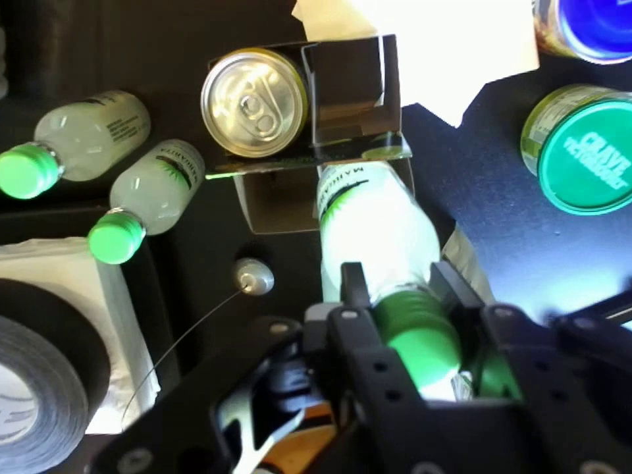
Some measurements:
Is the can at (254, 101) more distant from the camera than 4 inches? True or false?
true
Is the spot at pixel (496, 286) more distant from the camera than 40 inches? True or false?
false
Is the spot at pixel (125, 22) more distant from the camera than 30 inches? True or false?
false
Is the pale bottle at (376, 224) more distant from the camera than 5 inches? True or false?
true
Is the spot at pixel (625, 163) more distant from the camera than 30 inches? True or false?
false
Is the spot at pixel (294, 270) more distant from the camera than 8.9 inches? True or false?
true
